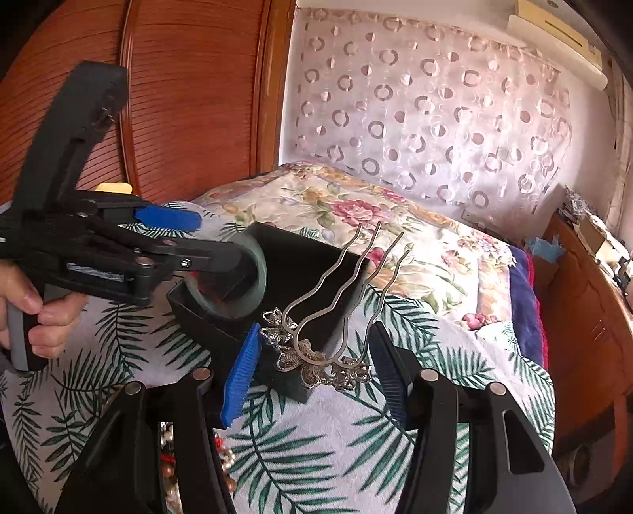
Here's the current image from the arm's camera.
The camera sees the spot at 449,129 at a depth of 1.38 m.
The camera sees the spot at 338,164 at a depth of 2.00 m.
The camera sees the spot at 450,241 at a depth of 0.96 m.
